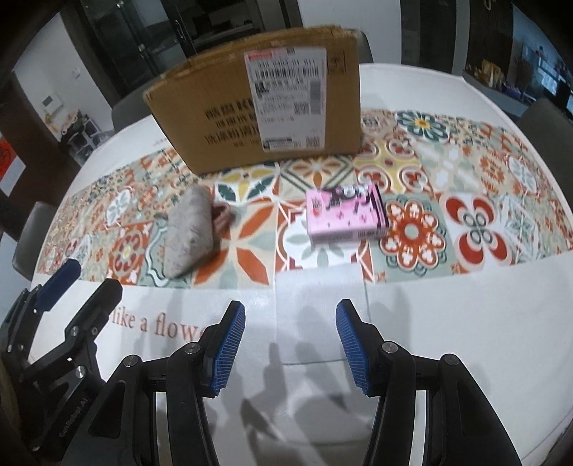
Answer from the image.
Operator: Is the pink tissue pack less wide than 160 mm?
Robot: yes
Operator: With the patterned tile cloth at x=470, y=201 as the goal, is the required motion of the white textured cloth at x=189, y=230 to the left or to the right in the image?
Robot: right
Operator: Which way must the patterned tile cloth at x=470, y=201 move to reach the pink tissue pack, left or right?
Robot: left
Operator: Which way, up or down in the image, would the patterned tile cloth at x=470, y=201 have to slide to end up at the cardboard box at x=287, y=88?
Robot: up
Operator: On the image's horizontal axis, does the cardboard box at x=287, y=88 fall left or right of the white textured cloth at x=189, y=230?
Robot: right
Operator: quick one: in the image, would the pink tissue pack go down or up to get to the cardboard box at x=287, y=88?
Robot: up
Operator: When the cardboard box at x=287, y=88 is moved to the white textured cloth at x=189, y=230, is the motion up or down in the image?
Robot: down
